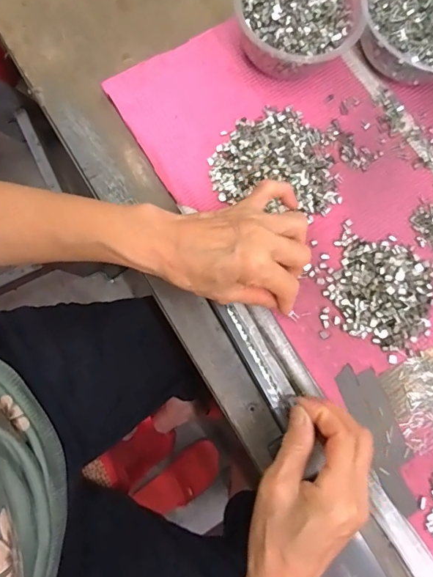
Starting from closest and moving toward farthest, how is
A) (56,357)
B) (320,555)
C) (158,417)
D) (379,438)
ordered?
(320,555), (379,438), (56,357), (158,417)

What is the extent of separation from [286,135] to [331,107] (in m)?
0.059

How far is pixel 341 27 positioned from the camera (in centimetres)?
37.0

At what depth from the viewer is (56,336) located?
543 millimetres

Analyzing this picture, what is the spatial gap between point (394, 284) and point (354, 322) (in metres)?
0.048

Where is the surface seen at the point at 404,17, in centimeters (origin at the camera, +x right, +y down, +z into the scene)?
(17.1, -24.7, 37.8)

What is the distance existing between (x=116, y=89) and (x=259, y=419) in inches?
12.93

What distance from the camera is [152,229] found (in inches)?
12.49

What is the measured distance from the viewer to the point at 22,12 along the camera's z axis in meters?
0.400

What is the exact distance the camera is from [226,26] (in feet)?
1.350

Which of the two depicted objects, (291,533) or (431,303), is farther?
(431,303)

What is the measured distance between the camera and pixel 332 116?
16.04 inches

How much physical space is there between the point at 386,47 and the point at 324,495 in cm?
36.6

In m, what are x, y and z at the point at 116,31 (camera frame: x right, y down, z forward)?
(-0.101, -0.260, 0.408)

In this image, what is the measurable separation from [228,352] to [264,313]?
0.154 feet

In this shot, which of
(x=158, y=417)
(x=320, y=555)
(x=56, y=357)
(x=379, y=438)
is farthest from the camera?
(x=158, y=417)

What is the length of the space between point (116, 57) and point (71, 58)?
4.4 cm

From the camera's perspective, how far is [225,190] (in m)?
0.389

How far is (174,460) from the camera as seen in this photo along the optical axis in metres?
1.024

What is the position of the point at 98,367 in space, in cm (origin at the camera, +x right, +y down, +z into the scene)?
(-15.1, 9.8, 55.3)

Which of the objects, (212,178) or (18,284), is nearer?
(212,178)

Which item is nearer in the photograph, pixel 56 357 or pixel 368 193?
pixel 368 193

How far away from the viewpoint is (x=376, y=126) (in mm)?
410
